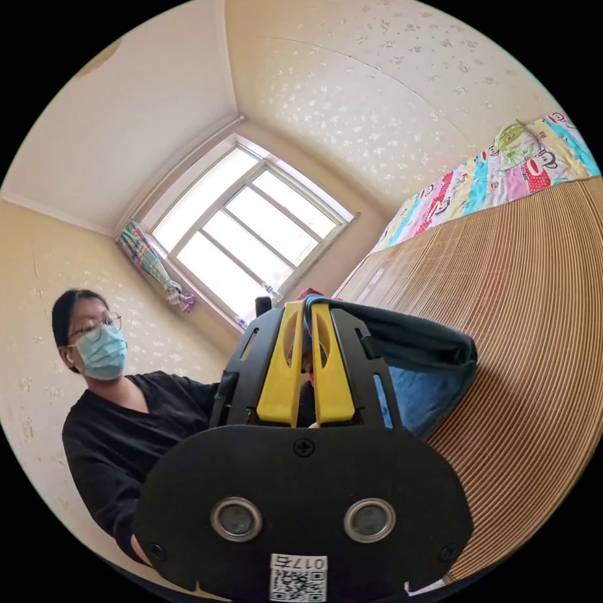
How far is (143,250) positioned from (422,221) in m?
2.475

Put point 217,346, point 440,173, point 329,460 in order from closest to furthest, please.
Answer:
point 329,460 → point 440,173 → point 217,346

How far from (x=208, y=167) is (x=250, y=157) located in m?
0.576

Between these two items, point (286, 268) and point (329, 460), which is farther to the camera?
point (286, 268)

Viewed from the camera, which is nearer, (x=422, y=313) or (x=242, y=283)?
(x=422, y=313)

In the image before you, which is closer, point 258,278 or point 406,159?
point 406,159

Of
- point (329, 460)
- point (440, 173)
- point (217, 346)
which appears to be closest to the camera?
point (329, 460)

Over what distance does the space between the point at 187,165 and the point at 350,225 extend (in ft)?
6.975

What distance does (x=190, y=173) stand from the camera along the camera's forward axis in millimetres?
1731

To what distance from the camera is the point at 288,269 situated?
1962mm

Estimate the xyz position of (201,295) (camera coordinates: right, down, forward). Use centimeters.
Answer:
(-103.8, -6.4, 173.2)

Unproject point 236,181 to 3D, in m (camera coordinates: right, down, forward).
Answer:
(-0.816, -1.500, 1.919)

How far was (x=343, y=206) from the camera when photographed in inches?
70.38

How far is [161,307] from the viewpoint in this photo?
1.508 meters

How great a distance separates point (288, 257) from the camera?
1.958 m

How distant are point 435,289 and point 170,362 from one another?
154.3 cm

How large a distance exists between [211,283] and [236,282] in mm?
284

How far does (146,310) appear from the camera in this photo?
4.172ft

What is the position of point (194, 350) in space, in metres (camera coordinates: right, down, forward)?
(-0.960, 0.425, 1.432)

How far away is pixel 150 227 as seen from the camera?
5.926 ft

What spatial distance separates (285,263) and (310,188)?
94.4cm

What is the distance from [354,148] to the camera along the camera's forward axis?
1283mm

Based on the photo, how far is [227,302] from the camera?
1906 millimetres
